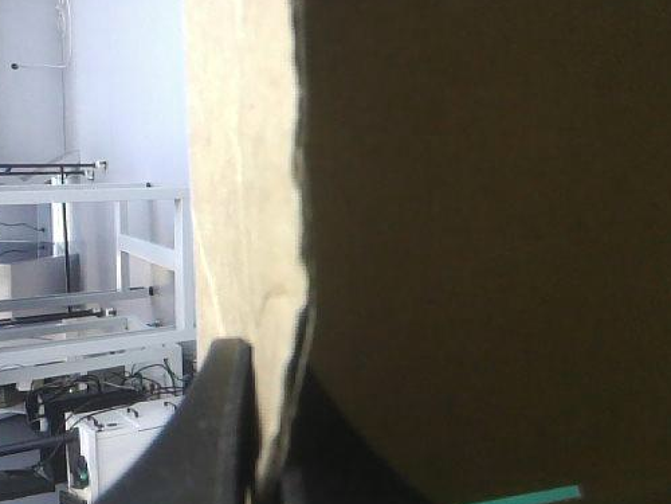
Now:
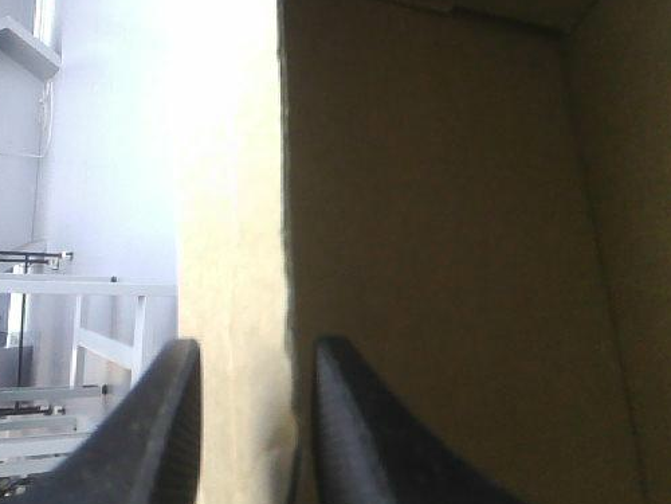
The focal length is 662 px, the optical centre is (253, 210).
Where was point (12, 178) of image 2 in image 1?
[38, 90]
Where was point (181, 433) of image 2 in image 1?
on the gripper
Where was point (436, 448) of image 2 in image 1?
on the gripper
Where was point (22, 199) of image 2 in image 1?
[50, 111]
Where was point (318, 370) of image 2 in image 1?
on the gripper
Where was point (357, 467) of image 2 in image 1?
on the gripper
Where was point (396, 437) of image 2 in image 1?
on the gripper
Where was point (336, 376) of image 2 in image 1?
on the gripper
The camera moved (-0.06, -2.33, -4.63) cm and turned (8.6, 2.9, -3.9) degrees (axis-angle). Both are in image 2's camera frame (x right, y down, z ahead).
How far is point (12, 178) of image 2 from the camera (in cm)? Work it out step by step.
In image 1: (38, 90)
Lens distortion: small
Without the rotation = (38, 90) rotated by (-8.6, -2.9, 3.9) degrees = (10, 174)
Disparity in y = 174 − 178 = -4 px, too small to triangulate
Depth ≈ 510.7 cm
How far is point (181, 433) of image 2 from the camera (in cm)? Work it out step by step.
In image 1: it moves with the camera, so can't triangulate
Depth ≈ 9.5 cm
